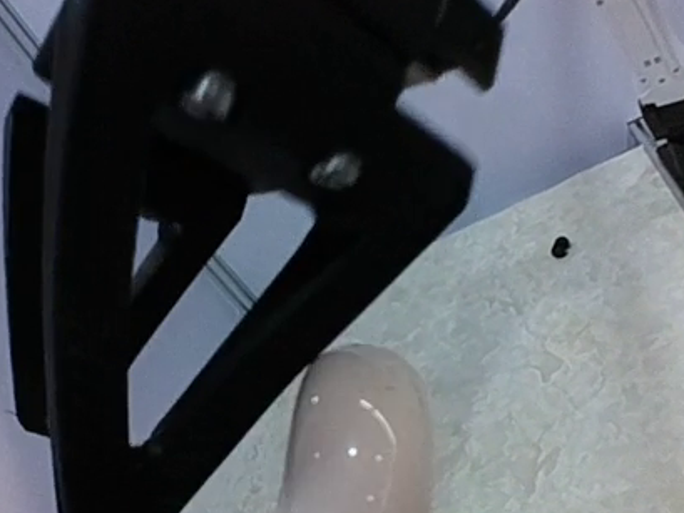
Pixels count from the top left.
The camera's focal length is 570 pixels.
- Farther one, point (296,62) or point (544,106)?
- point (544,106)
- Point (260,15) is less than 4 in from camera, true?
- yes
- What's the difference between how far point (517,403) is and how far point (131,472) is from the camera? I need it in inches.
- ~17.1 in
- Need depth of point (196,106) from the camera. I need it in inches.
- ~2.6 in
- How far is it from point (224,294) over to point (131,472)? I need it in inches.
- ~39.1 in
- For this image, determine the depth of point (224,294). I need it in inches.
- ~41.3 in
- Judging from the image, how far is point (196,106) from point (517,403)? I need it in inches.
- ~19.8 in
